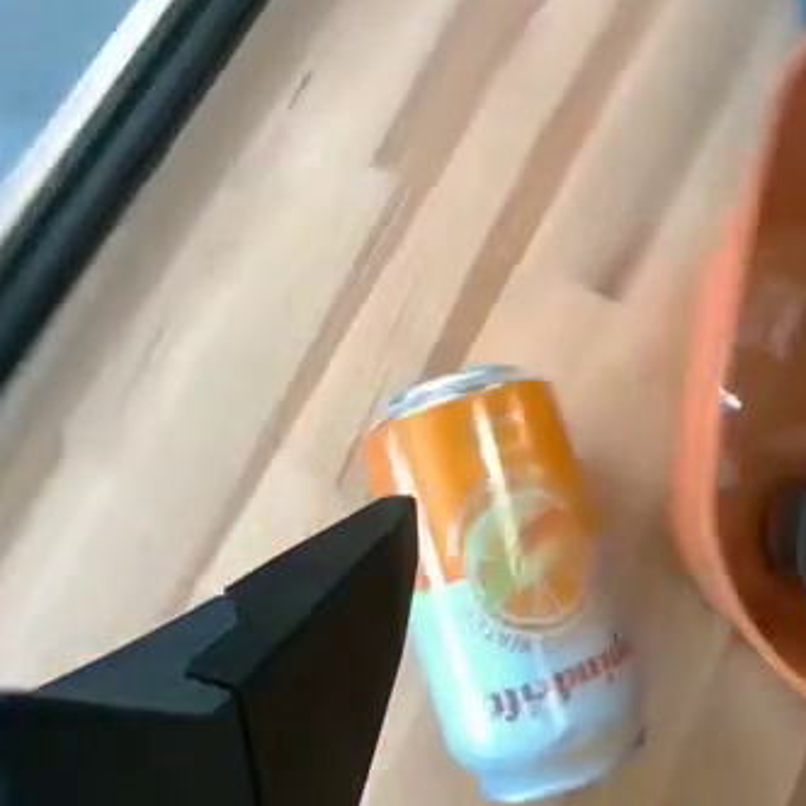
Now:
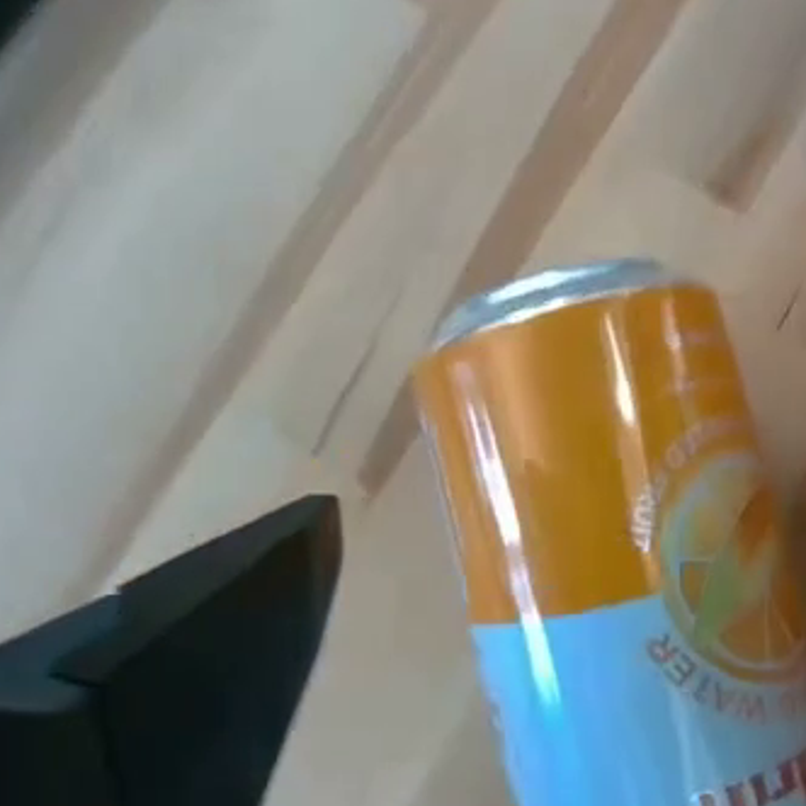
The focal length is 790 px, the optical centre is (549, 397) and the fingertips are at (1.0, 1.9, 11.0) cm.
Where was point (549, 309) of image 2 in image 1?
[441, 401]
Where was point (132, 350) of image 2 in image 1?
[211, 426]
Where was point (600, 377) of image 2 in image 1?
[472, 441]
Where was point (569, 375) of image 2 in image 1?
[452, 441]
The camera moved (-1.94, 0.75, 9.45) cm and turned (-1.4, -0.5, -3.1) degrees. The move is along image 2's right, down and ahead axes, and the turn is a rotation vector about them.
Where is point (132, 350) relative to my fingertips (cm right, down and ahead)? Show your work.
Match in image 1: (211, 426)
Lens distortion: small
With the camera's turn undone = (211, 426) rotated by (1.4, 0.5, 3.1) degrees = (219, 389)
Parallax in x = 219 − 132 = 87 px
Pixels from centre = 219 − 549 = -330 px
Depth = (focal length × move right − pixels from centre × move ahead) ÷ parallax = (790 × (-1.94) − (-330) × 9.45) ÷ 87 = (-1532.6 − (-3118.5)) ÷ 87 = 1585.9 ÷ 87 = 18.2 cm
Right of the camera = (x − centre x) × depth ÷ focal length = (132 − 549) × 18.2 ÷ 790 = -9.6 cm
Down from the camera = (y − centre y) × depth ÷ focal length = (350 − 397) × 18.2 ÷ 790 = -1.1 cm
Offset = (right, down, depth) − fingertips = (-9.6, -1.1, 18.2) − (1.0, 1.9, 11.0) = (-10.6, -3.0, 7.2) cm
Between the fingers? no
